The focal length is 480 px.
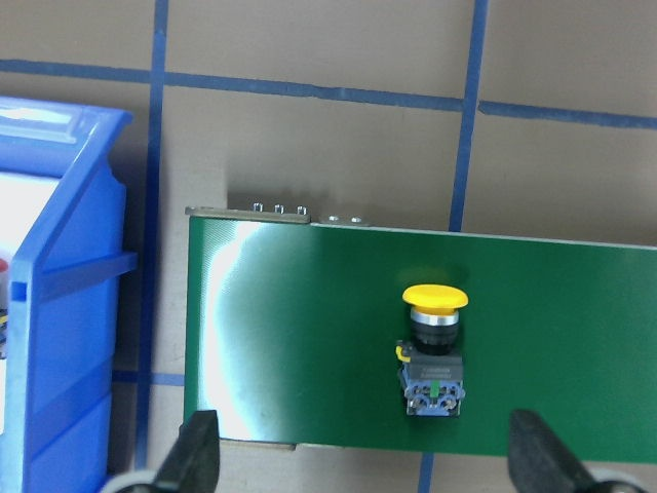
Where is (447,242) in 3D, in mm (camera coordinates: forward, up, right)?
(310, 4, 75)

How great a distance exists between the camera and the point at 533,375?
0.320 m

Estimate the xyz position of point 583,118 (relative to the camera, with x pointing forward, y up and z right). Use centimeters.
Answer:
(36.8, 10.0, 19.5)

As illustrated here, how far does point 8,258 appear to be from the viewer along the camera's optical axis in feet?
1.145

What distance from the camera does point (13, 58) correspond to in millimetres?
362

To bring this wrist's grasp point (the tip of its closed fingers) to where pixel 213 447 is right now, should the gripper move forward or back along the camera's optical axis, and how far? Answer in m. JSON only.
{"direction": "back", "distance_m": 0.022}

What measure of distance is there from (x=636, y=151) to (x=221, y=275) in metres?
0.330

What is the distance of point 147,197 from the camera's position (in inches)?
14.77

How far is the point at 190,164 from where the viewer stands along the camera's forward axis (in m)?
0.372

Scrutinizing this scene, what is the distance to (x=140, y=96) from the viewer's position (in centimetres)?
36.5

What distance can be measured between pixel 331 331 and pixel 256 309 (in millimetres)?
52

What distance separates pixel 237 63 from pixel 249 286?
0.571ft

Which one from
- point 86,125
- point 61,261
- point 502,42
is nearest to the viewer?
point 61,261

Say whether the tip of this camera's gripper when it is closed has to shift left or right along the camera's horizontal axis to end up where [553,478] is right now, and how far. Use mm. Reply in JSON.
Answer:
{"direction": "right", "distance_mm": 42}

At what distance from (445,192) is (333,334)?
14.6cm

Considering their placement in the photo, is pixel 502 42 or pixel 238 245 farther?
pixel 502 42

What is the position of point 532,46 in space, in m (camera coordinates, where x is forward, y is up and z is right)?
(0.362, 0.153, 0.153)

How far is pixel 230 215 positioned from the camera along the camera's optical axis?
0.305 metres

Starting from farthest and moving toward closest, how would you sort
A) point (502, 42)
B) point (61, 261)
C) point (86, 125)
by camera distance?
point (502, 42)
point (86, 125)
point (61, 261)

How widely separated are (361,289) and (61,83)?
27.9 cm

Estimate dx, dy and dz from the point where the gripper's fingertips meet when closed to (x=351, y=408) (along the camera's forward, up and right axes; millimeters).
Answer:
(162, -51, 1)

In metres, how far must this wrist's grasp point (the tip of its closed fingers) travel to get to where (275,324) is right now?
0.164

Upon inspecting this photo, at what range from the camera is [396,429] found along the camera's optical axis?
32.3cm

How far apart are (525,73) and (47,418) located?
1.335 feet

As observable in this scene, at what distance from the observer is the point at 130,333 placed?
388 millimetres

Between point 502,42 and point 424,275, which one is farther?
point 502,42
